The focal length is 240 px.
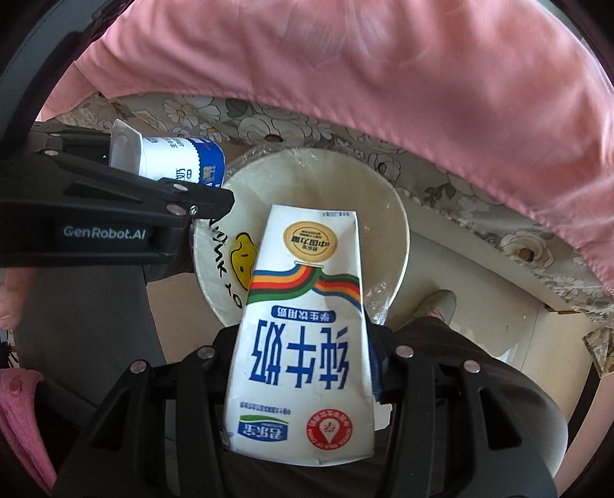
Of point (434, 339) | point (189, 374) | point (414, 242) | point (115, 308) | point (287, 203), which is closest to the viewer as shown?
point (189, 374)

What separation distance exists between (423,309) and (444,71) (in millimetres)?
457

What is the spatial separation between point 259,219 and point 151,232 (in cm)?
31.8

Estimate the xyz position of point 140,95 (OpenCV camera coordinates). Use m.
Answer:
(-0.232, -0.221, 0.216)

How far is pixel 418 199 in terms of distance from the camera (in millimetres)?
262

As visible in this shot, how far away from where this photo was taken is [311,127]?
0.809 ft

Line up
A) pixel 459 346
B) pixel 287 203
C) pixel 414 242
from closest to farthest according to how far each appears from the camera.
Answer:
pixel 459 346, pixel 287 203, pixel 414 242

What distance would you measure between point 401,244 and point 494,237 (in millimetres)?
136

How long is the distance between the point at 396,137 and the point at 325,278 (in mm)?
129

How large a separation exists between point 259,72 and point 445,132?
0.147 m

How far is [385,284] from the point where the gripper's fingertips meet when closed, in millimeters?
137

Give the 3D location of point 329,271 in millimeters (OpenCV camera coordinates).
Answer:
(11, 9, 101)

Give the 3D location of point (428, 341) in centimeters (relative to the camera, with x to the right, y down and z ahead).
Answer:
(17.9, 13.0, 28.9)

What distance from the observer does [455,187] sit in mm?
197

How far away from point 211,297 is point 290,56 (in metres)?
0.251

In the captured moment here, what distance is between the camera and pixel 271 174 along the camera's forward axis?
0.306 metres

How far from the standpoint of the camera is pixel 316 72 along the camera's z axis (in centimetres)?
13.1

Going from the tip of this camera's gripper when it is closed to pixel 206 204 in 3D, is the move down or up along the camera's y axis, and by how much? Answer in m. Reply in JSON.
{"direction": "up", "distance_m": 0.059}

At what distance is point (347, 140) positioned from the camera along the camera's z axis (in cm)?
24.9

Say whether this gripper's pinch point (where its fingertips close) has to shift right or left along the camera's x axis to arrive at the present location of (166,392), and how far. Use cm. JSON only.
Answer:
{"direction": "left", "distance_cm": 4.8}

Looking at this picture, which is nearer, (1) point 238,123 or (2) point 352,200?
(1) point 238,123

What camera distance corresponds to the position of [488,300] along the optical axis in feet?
1.537

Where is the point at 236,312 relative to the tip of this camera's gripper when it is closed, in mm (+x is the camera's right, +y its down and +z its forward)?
(-87, 41, 151)

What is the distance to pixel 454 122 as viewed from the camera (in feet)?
0.380

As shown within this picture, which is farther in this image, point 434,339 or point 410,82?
point 434,339

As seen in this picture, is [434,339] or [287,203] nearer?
[434,339]

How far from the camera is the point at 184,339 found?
55.5 cm
